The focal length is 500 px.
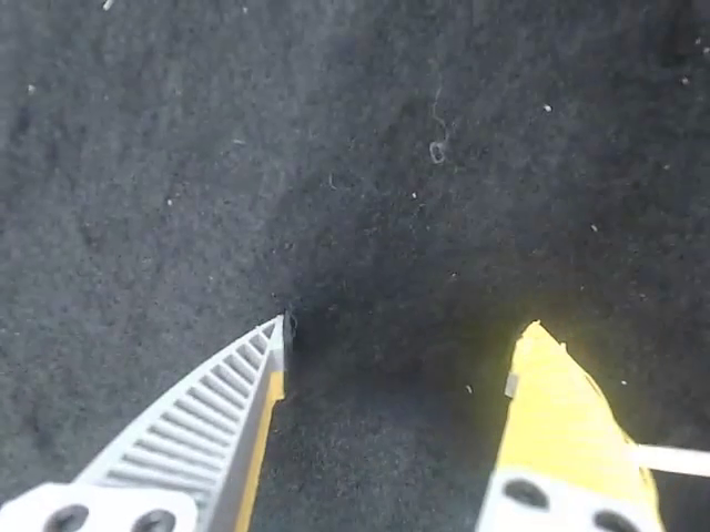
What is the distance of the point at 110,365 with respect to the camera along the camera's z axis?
13.8 cm

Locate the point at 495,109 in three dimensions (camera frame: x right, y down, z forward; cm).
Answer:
(3.5, -3.9, 12.5)

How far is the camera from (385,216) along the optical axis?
13.0 cm

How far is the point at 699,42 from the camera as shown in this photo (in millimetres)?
122

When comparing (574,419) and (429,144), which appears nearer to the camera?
(574,419)

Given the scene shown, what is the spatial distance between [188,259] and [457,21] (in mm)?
91

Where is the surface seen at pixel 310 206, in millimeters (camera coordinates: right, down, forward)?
(-12, -15, 130)

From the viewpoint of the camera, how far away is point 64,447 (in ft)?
0.466

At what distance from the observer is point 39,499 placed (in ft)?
0.229

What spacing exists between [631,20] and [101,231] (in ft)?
0.472

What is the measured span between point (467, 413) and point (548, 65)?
0.092 m

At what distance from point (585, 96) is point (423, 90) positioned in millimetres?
40

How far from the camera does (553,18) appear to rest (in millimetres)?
122

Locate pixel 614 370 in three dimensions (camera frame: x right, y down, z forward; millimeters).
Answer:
(69, 28, 134)

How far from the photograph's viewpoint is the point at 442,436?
0.139m

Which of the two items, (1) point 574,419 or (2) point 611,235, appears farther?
(2) point 611,235

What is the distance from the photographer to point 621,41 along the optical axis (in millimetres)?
122

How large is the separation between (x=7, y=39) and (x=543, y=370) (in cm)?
15.4

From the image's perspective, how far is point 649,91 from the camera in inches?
4.86

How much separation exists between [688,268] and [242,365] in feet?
0.372
